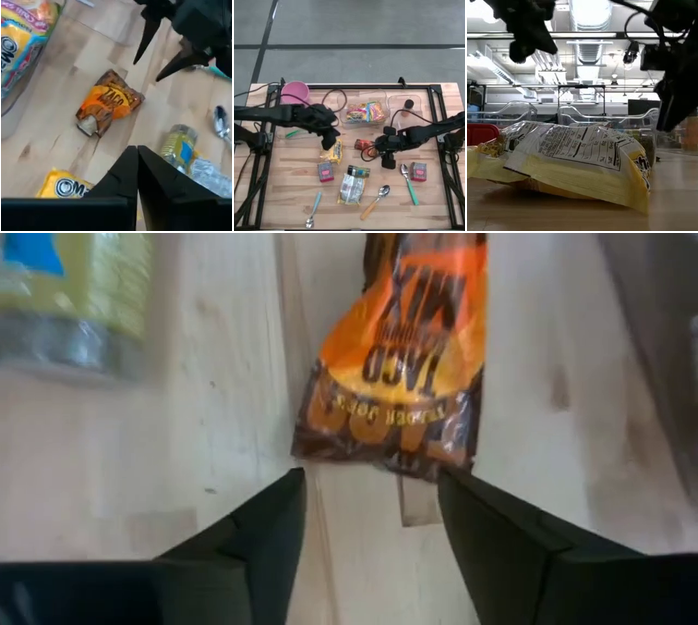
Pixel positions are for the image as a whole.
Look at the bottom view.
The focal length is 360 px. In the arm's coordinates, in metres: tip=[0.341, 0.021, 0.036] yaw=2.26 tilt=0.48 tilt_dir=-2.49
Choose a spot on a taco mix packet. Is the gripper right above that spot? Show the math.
Taco mix packet: pixel (406, 371)
Spot straight below the gripper: (368, 483)
Offset right in the image ≈ 0.014 m
Offset up in the image ≈ 0.047 m
Image right, in the arm's axes = (cos(yaw), sin(yaw)) = (cos(2.26), sin(2.26)) = (-0.636, 0.772)
Image up, in the arm's axes = (-sin(yaw), cos(yaw)) = (-0.772, -0.636)
Move = offset right * image right + offset up * image up = 0.014 * (-0.636, 0.772) + 0.047 * (-0.772, -0.636) = (-0.045, -0.019) m
New position = tip + move = (0.341, 0.021) + (-0.045, -0.019) = (0.296, 0.002) m
Distance to move = sqrt((-0.045)^2 + (-0.019)^2) = 0.049 m
Lined up (within 0.02 m)? 0.049 >= 0.02, so no
